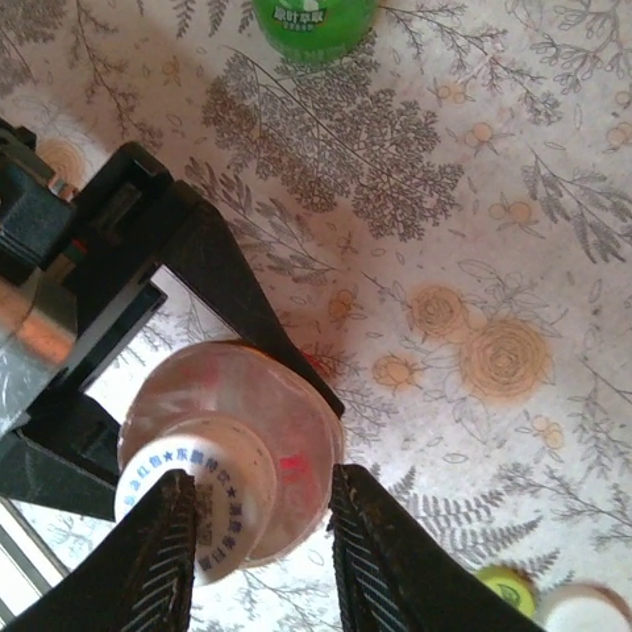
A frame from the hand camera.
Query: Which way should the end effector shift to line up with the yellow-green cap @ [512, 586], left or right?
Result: right
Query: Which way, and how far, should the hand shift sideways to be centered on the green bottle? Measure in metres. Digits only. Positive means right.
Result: +0.025
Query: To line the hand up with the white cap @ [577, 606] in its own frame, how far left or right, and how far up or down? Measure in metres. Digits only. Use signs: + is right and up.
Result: [+0.155, -0.165]
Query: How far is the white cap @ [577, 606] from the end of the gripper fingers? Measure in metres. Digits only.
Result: 0.242
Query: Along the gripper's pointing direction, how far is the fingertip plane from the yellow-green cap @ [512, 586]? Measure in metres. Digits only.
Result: 0.094
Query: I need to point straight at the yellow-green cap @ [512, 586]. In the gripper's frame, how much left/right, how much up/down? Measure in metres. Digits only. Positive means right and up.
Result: [+0.125, -0.159]
